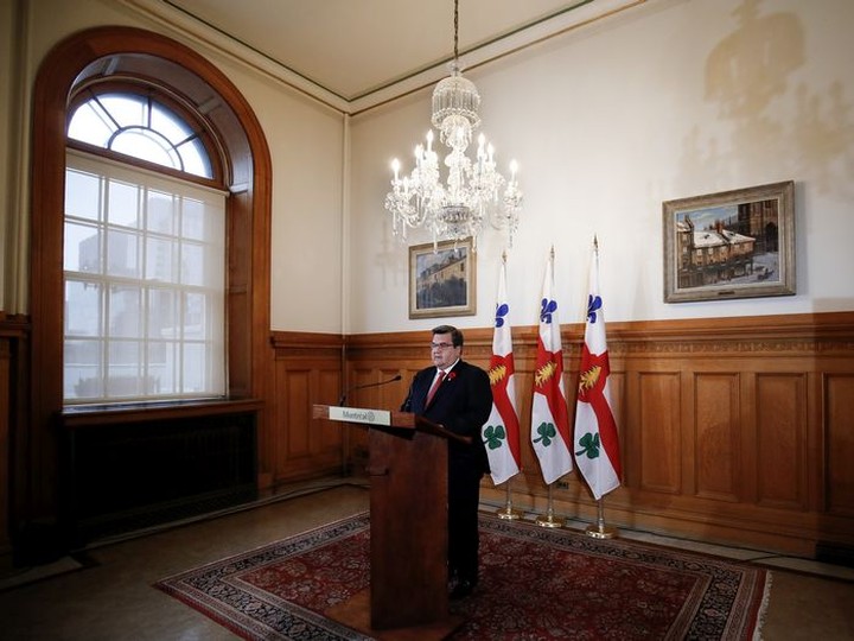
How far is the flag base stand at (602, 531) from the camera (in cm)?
385.2
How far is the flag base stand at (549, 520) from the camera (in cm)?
409.0
